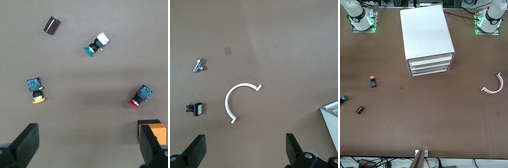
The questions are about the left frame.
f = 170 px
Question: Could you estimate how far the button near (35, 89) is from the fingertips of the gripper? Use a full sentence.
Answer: The button near (35, 89) is located 0.431m from the end effector's fingertips.

